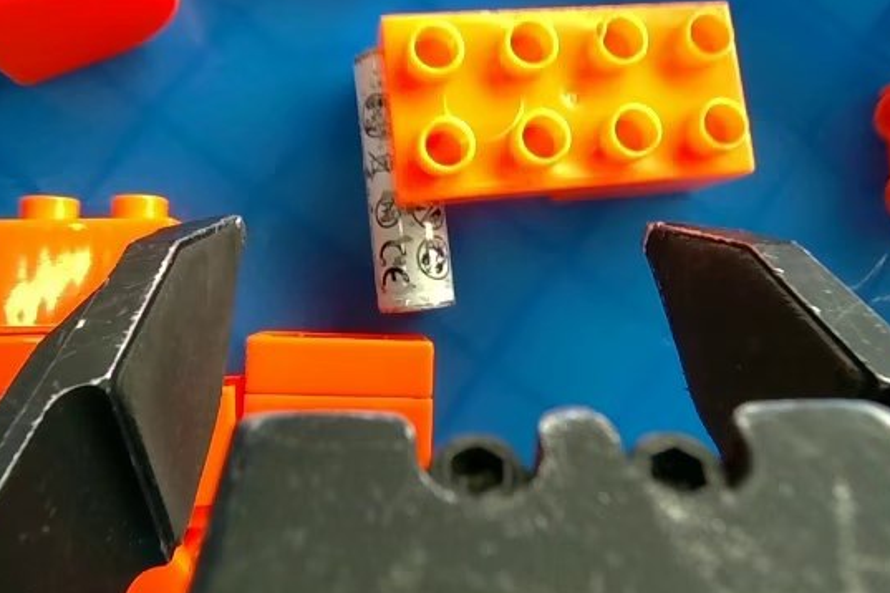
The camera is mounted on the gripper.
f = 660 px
With the long orange brick at (564, 105) as the reference, the batteries lies to the left in the picture.
Along the image's vertical axis, the long orange brick at (564, 105) is displaced from the batteries in this direction: up.
